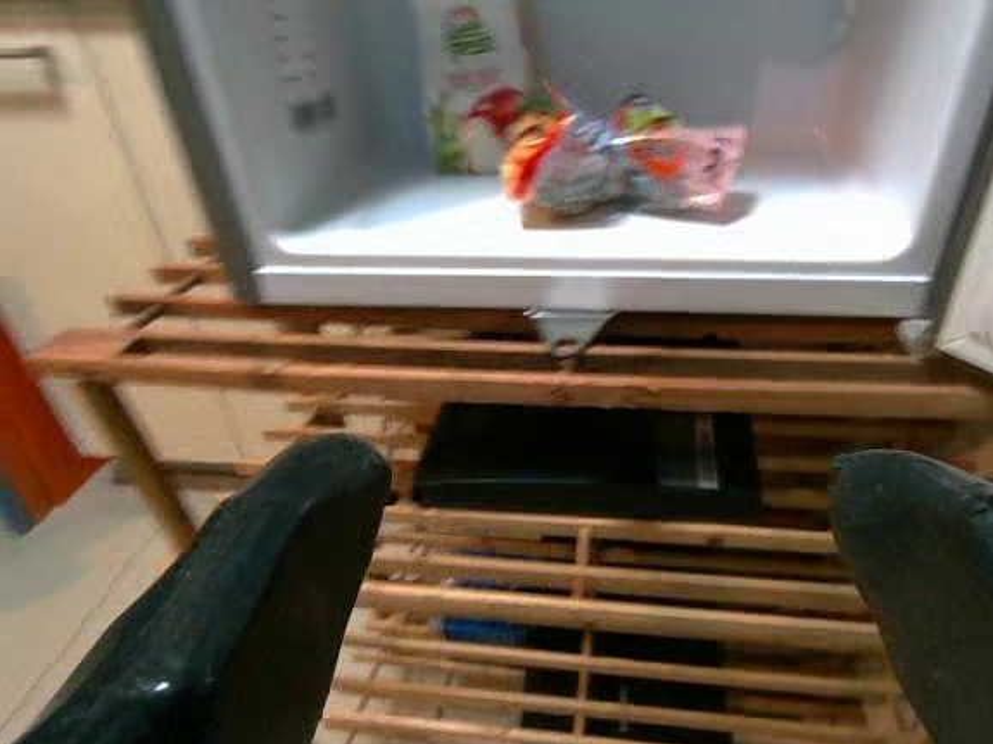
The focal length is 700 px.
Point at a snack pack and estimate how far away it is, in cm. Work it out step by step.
Location: (472, 50)
Edges: (425, 90), (525, 79)
Size in pixels = sqrt((525 - 425)^2 + (90 - 79)^2) = 101 px
True size: about 6.6 cm
Depth = focal length * true size / size in pixels = 700 * 6.6 / 101 = 45.7 cm
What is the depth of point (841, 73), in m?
0.47
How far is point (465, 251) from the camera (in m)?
0.39
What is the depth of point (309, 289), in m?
0.40
